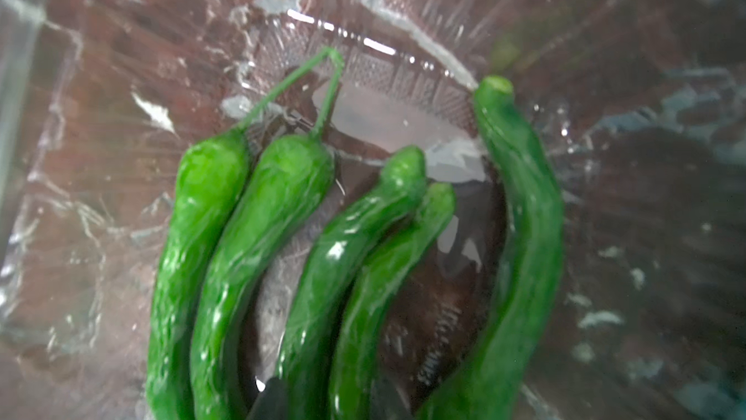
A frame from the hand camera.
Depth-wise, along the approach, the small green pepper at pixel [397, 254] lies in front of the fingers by 21 mm.
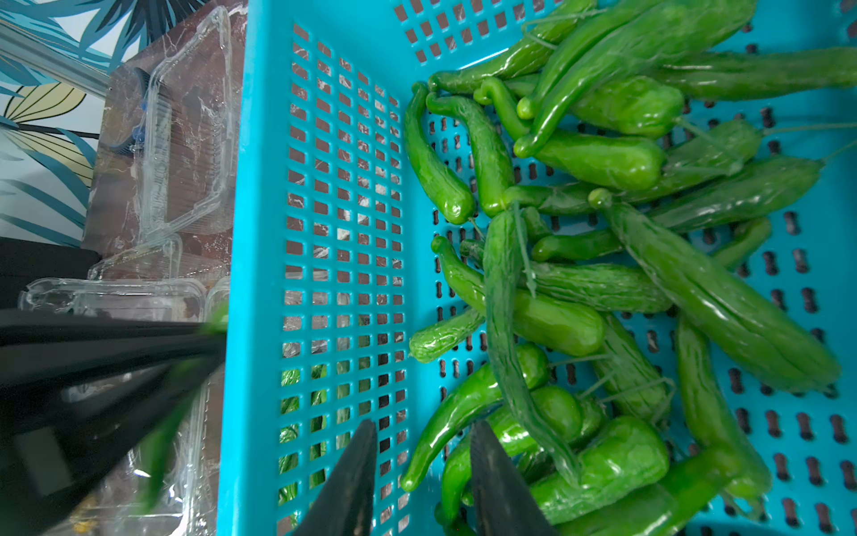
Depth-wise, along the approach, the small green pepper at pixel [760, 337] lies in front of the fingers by 23 mm.
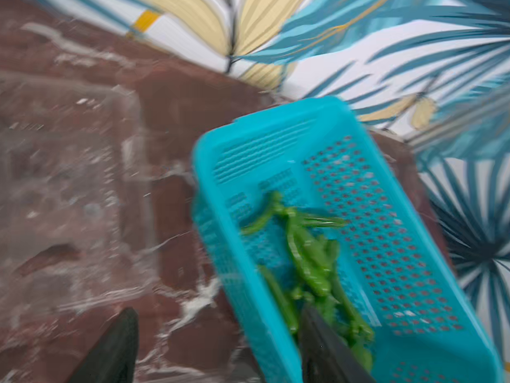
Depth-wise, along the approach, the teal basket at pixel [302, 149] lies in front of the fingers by 316 mm.
